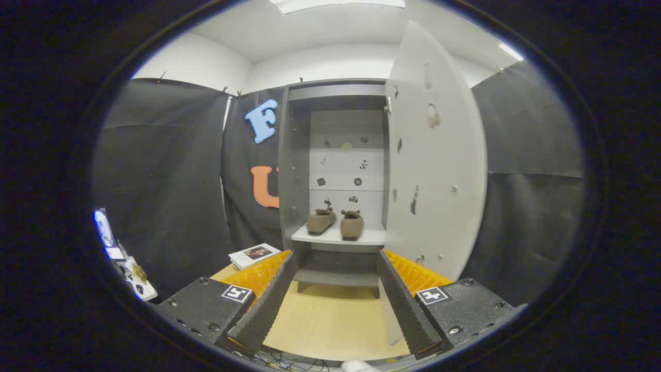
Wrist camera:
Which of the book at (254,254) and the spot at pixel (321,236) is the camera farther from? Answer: book at (254,254)
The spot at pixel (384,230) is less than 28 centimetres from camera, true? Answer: No
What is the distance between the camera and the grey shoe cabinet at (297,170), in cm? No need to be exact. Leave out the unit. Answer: 66
